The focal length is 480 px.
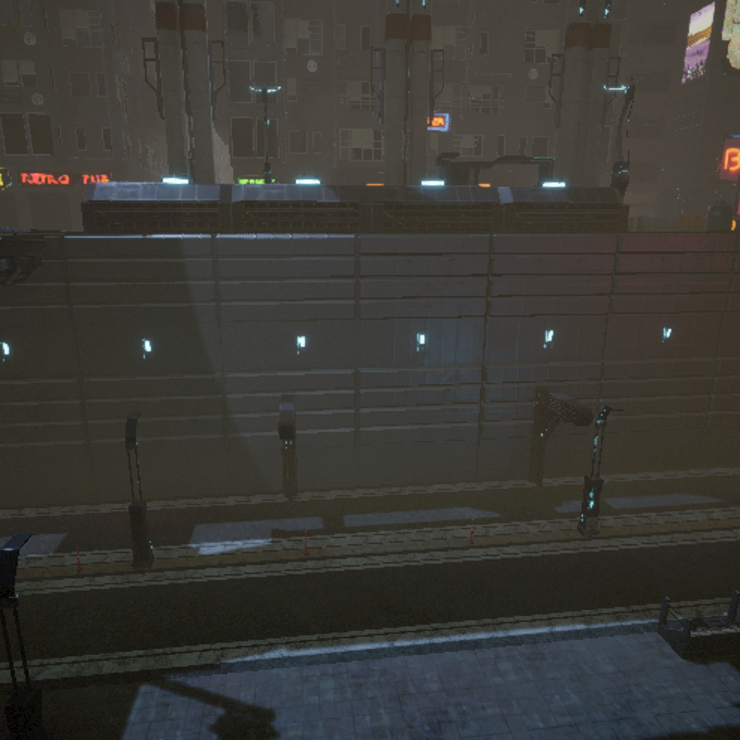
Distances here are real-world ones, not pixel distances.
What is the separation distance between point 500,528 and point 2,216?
3282 cm

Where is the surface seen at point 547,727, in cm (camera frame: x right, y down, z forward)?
(431, 872, 1237)

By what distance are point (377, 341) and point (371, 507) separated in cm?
748

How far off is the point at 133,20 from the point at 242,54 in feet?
28.9

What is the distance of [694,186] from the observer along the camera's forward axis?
108 ft

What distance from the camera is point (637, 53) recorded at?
3299cm

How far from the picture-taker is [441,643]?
14.7m

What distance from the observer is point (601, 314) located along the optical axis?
23.0 meters

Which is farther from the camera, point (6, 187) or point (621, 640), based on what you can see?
point (6, 187)

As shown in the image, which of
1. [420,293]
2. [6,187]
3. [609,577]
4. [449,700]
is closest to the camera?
[449,700]

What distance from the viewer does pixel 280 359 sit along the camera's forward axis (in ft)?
69.8

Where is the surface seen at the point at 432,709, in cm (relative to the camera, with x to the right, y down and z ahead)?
(155, 861, 1269)

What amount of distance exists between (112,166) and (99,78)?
493 cm

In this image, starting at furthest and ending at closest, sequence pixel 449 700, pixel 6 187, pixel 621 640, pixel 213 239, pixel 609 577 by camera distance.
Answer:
pixel 6 187 → pixel 213 239 → pixel 609 577 → pixel 621 640 → pixel 449 700

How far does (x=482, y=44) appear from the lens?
96.6 ft

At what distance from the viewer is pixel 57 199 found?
27878mm

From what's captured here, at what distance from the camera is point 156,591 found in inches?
644

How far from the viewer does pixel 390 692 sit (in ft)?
42.9

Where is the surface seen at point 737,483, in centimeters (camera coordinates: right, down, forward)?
(1798, 551, 2476)

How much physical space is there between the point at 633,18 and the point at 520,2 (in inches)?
361

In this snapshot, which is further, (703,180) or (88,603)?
(703,180)

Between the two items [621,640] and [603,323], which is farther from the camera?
[603,323]

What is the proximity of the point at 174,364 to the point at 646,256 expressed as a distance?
72.3 ft
